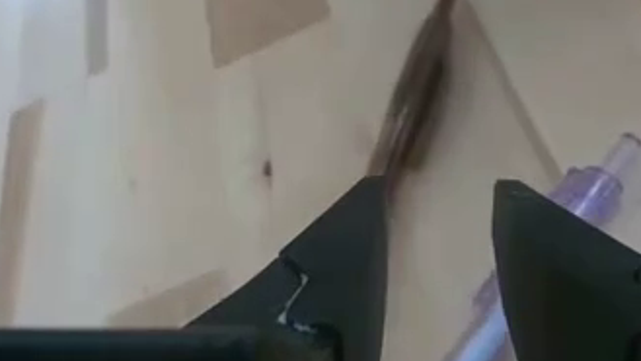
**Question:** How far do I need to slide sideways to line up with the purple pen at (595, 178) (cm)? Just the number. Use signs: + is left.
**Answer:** -4.2

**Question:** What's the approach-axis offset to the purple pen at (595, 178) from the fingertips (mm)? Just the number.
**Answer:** 45

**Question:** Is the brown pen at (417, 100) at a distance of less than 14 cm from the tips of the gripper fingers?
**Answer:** yes

